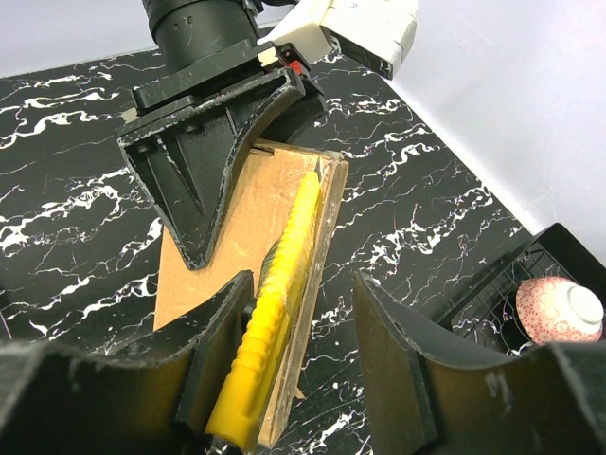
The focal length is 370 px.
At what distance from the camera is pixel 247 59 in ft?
0.596

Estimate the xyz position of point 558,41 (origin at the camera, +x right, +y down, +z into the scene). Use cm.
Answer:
(34.2, -25.9, 49.9)

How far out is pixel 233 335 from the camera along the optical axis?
84mm

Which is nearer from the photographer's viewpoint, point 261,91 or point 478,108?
point 261,91

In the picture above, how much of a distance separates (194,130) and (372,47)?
0.324ft

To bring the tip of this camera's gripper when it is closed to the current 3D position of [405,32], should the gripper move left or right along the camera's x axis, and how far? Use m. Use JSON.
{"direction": "right", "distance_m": 0.050}

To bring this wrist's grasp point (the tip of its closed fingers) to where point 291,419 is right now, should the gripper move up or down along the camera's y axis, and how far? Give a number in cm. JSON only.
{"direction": "down", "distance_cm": 18.5}

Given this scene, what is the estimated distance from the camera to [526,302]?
0.506m

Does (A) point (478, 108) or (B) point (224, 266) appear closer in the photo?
(B) point (224, 266)

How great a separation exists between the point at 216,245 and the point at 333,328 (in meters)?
0.136

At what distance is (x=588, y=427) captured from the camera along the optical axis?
0.101ft

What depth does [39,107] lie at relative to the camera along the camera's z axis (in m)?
0.513

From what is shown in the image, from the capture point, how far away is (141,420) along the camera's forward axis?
0.099 ft

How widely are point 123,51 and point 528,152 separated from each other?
683 millimetres

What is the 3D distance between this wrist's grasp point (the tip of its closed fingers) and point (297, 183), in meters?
0.062

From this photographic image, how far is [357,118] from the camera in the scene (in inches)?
26.28

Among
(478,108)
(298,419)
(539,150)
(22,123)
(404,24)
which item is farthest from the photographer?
(478,108)

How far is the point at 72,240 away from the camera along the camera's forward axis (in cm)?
43.6

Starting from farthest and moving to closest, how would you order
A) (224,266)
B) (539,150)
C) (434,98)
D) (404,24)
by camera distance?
(434,98) > (539,150) > (224,266) > (404,24)

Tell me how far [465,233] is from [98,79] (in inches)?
24.59

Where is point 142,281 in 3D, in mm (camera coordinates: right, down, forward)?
(-193, 58, 433)

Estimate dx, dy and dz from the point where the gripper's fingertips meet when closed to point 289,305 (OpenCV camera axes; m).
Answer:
(-0.004, 0.004, -0.032)

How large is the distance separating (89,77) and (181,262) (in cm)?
49.7

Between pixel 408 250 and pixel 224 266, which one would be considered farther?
pixel 408 250

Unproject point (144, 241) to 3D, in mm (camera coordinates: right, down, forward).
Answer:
(-201, 12, 457)

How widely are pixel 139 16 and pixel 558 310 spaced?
78.3 cm

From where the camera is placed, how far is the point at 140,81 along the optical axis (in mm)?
583
